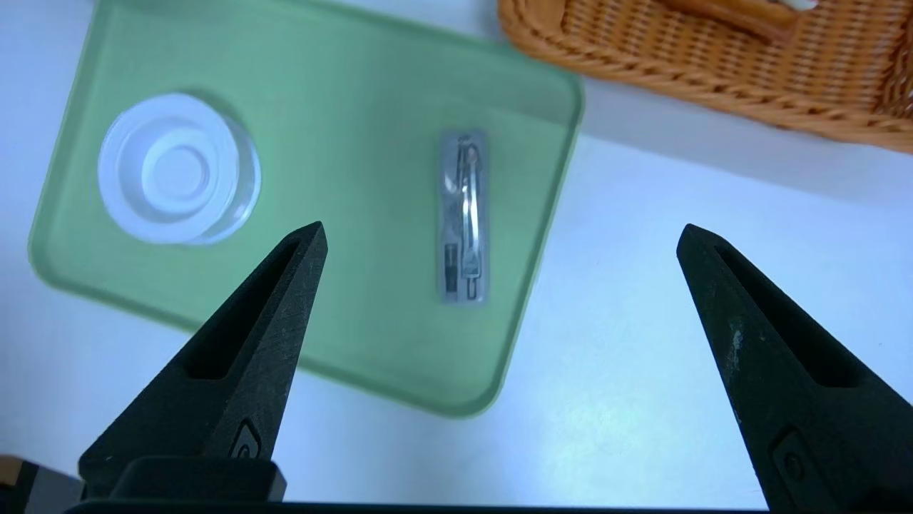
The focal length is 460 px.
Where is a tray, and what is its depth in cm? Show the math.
Pixel: (342, 107)
Edges: (65, 108), (541, 251)
Apparent size = sqrt((541 - 65)**2 + (251 - 108)**2) = 497 px
Actual size ~ 39.1 cm
Distance from the camera = focal length * actual size / apparent size = 460 * 39.1 / 497 = 36.2 cm
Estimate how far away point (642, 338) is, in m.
0.33
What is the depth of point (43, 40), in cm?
36.7
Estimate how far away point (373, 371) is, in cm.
34.4
